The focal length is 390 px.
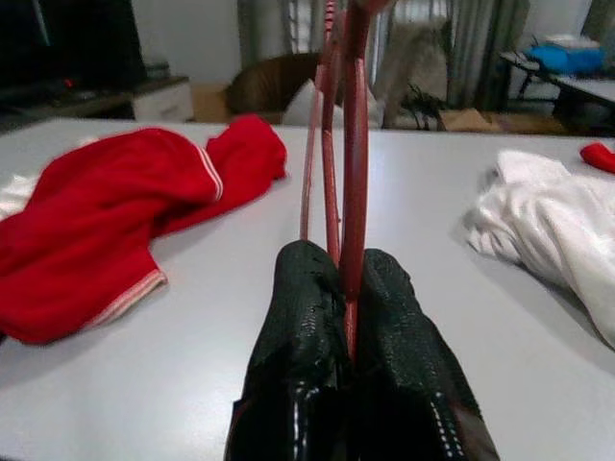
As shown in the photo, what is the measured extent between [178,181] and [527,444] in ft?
1.202

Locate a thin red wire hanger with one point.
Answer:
[355,115]

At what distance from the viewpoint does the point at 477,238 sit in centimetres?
38.4

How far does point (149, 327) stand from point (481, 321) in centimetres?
24.7

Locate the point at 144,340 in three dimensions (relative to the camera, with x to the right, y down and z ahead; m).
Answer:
(-0.115, 0.080, 0.278)

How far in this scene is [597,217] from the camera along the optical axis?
0.335 meters

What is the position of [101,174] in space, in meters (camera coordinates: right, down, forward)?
(-0.192, -0.051, 0.365)

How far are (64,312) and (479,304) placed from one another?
1.012ft

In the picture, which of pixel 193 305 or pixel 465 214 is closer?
pixel 193 305

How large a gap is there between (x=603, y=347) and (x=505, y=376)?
0.080m

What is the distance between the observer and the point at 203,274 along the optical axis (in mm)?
347

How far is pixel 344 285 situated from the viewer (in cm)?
7.8

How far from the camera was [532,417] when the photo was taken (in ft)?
0.721

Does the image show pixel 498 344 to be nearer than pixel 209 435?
No

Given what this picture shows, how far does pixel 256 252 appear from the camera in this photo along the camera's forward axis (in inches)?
14.86

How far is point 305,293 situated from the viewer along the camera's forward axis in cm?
6.9

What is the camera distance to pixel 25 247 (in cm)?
28.3

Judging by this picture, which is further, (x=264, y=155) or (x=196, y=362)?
(x=264, y=155)
